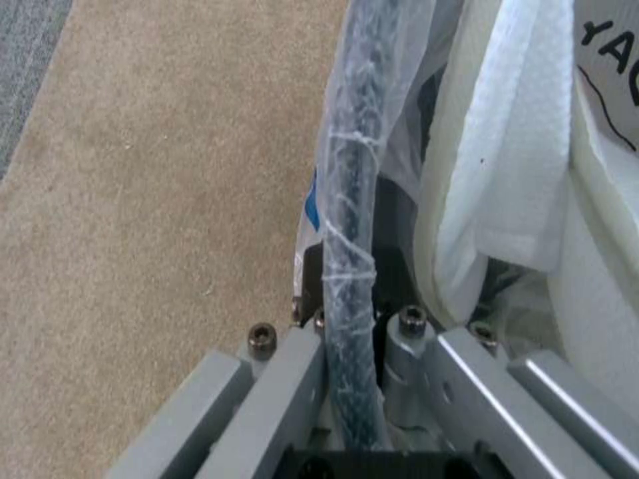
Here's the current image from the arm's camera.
The estimated depth of the spot at column 108, row 456 from the camera is 31.7 centimetres.
Relative to the camera, the spot at column 142, row 305 sits at a depth of 35.1 centimetres.
The camera sees the spot at column 104, row 324 at a depth of 35.0 centimetres.
The camera sees the spot at column 99, row 225 at a depth of 38.0 centimetres.
The spot at column 197, row 142 is at a depth of 39.3 centimetres.
The depth at the spot at column 289, row 37 is 41.5 centimetres.
The spot at column 157, row 307 appears at a camera distance of 34.8 centimetres.
